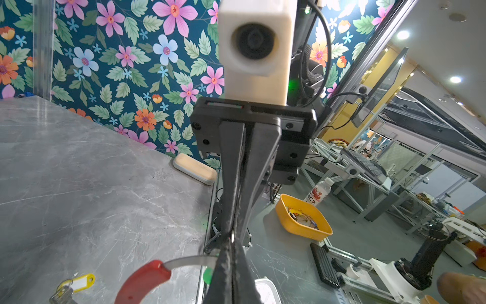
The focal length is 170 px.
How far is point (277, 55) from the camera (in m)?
0.096
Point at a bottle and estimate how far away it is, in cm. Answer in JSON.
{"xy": [321, 190], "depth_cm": 84.4}
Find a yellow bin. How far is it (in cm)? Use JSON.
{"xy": [296, 228], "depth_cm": 66.0}
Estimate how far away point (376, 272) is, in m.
0.723
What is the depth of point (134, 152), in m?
0.625
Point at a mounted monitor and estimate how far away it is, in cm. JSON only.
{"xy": [385, 82], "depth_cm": 52.9}
